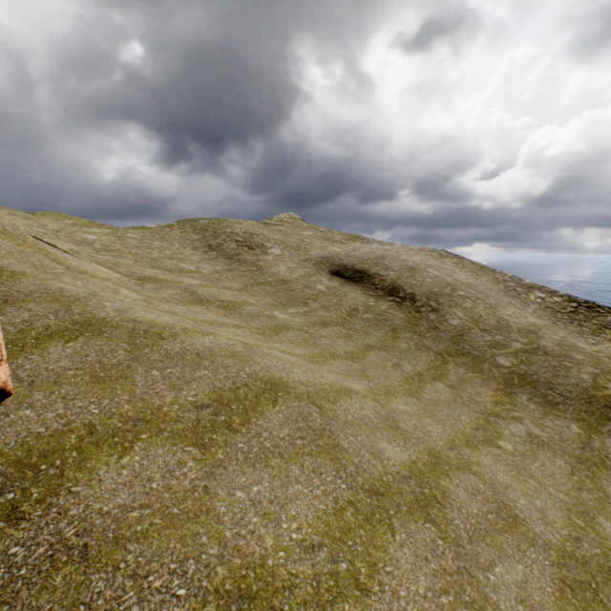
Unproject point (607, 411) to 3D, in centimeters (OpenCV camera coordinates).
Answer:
(1304, 459, 1318)

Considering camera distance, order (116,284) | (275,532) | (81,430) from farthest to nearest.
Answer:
(116,284), (81,430), (275,532)

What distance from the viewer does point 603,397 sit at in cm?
1382

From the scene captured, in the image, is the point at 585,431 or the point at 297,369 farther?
the point at 585,431

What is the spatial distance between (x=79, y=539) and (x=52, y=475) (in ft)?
3.32

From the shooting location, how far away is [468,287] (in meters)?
25.5

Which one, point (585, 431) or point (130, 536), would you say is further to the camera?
point (585, 431)

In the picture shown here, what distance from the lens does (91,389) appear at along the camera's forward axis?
18.1 feet

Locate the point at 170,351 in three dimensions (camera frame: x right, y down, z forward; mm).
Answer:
(-3194, 1095, 7223)

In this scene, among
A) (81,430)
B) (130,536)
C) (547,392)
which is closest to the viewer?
(130,536)

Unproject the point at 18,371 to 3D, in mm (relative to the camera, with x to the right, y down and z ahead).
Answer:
(-5102, 1180, 5434)

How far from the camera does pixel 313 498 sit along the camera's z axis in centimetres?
514

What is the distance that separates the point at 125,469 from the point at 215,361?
3175mm

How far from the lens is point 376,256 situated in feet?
90.0

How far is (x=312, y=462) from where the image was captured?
587cm

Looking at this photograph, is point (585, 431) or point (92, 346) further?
point (585, 431)

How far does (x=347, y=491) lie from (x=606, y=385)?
16.1 m

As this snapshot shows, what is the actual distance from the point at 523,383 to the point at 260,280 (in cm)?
1694

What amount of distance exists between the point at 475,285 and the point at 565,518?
23.6m

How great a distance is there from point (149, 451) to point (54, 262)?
931cm

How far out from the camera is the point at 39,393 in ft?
16.8

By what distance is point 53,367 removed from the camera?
5.73 meters

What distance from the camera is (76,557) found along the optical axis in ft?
11.4
